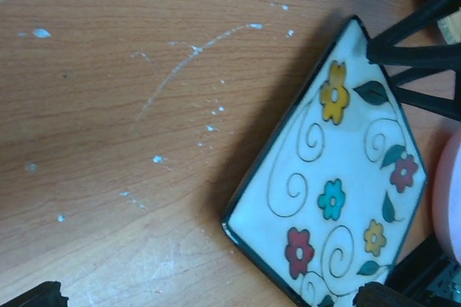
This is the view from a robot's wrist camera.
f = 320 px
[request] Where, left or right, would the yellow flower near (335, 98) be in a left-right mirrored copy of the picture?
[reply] left
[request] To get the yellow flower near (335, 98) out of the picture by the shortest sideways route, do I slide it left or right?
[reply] right
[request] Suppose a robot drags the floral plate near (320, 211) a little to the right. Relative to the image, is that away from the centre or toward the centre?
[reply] away from the centre
